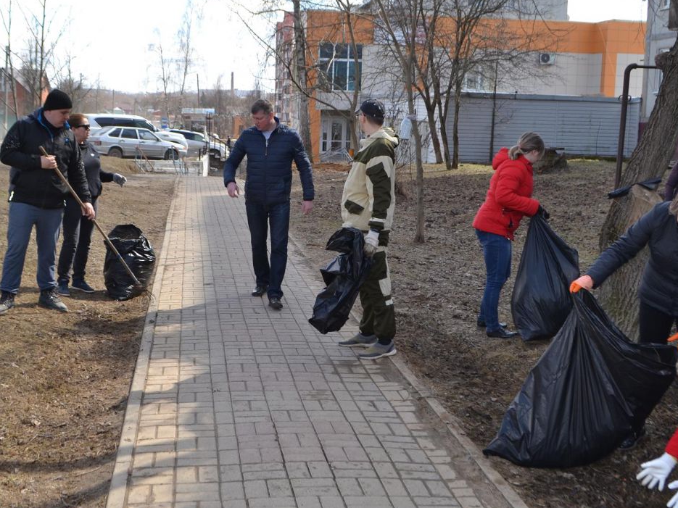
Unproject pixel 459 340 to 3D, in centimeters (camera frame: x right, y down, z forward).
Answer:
(98, 71, 685)

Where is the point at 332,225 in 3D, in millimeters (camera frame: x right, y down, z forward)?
(-121, -504, 14489)

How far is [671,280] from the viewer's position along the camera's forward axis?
465cm

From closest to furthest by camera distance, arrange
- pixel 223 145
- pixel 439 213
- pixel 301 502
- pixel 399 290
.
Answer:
pixel 301 502 → pixel 399 290 → pixel 439 213 → pixel 223 145

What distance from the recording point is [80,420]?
4.94 meters

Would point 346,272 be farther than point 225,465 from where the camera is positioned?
Yes

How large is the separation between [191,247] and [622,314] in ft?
21.9

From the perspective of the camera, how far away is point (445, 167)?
26998mm

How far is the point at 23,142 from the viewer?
6.59 meters

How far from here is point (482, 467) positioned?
430 cm

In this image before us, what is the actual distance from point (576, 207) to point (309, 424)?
36.6 ft

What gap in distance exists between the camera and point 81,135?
7879 millimetres

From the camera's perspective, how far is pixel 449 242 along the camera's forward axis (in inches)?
486

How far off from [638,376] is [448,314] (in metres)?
3.62

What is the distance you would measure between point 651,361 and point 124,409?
3.01 meters

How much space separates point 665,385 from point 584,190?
13.1 metres

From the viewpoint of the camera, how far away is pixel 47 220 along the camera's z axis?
6925mm

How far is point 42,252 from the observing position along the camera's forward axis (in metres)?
7.02

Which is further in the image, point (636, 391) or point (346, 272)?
point (346, 272)

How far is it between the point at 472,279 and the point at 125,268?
12.7 feet

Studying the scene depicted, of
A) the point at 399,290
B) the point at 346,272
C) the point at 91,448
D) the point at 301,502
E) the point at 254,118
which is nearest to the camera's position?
the point at 301,502

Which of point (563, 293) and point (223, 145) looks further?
point (223, 145)

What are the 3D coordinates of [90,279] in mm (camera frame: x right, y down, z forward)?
(-2730, 277, 8950)
